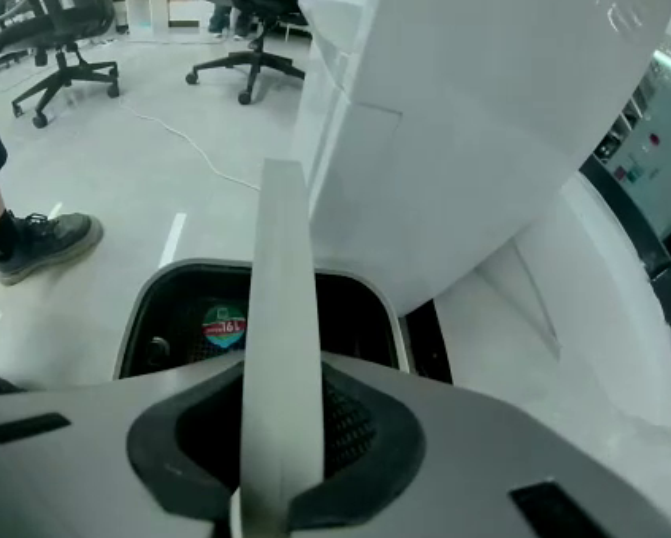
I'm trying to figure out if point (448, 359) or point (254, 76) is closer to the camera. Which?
point (448, 359)
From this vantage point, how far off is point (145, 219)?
458 mm
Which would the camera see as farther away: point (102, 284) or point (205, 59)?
point (205, 59)
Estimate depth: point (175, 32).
1315 mm
